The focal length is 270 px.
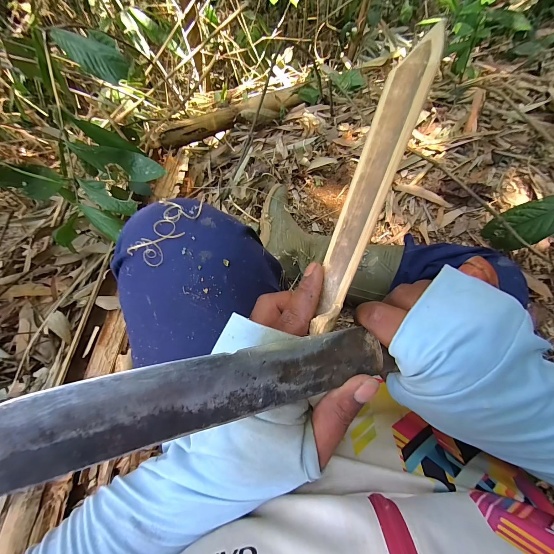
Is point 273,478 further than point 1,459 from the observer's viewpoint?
Yes

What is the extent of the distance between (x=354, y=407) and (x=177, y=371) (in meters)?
0.10

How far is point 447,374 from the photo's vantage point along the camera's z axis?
0.488 ft

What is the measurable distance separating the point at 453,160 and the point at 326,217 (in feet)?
1.37

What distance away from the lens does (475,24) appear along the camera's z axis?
0.83 metres

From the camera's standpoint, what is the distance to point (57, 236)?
623mm

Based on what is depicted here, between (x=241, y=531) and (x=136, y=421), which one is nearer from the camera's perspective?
(x=136, y=421)

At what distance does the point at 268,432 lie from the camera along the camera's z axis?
0.15m

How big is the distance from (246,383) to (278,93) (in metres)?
1.18

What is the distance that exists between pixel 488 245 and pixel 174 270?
28.66 inches

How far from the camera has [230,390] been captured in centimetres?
14.5

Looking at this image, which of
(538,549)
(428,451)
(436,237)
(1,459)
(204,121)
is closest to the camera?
(1,459)

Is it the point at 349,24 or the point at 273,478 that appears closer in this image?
the point at 273,478

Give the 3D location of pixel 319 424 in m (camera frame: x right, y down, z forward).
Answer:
(0.026, 0.090, 0.164)

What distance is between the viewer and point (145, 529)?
0.19 metres

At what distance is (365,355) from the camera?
0.18m

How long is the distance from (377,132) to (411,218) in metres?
0.61

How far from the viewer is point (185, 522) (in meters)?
0.18

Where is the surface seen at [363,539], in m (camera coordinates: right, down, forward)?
(0.045, 0.137, 0.140)

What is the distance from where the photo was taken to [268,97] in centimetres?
103.1

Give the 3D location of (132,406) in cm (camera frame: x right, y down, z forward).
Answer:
(-6.9, 6.2, 12.8)

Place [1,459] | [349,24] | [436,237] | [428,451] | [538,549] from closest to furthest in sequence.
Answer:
[1,459], [538,549], [428,451], [436,237], [349,24]

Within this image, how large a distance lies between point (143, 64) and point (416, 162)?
1519mm
